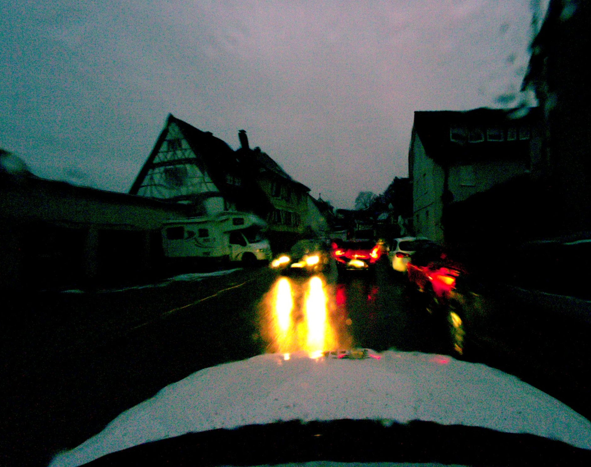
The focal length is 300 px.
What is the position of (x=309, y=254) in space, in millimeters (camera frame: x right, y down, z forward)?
(660, 910, 13413)

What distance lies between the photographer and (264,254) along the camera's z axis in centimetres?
1680

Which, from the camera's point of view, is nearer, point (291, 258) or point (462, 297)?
point (462, 297)

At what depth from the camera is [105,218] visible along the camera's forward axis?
15.4 meters

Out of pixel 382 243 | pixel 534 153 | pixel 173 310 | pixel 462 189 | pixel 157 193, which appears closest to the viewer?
pixel 173 310

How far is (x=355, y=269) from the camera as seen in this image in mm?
11442

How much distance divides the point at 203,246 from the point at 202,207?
7.47 meters

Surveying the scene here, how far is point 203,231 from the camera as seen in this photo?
17377 millimetres

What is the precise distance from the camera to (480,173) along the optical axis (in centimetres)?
1812

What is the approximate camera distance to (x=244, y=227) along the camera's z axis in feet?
54.8

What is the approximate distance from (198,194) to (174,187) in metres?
2.17

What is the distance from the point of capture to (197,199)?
942 inches

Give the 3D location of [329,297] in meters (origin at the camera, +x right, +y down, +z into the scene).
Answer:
(0.87, 1.61, 7.61)

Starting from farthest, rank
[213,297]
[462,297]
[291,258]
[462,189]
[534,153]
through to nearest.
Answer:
[462,189] > [291,258] > [534,153] > [213,297] > [462,297]

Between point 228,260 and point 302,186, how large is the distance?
71.5 feet

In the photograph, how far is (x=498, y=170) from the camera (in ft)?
58.7

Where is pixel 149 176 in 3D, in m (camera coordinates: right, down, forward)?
(-11.14, -4.39, 25.57)

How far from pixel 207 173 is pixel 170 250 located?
7.93 metres

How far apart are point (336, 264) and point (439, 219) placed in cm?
1065

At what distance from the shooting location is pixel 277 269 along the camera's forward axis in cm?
1496

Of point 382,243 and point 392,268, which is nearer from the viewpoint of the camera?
point 392,268

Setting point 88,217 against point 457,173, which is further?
point 457,173

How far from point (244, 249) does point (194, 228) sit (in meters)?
3.05
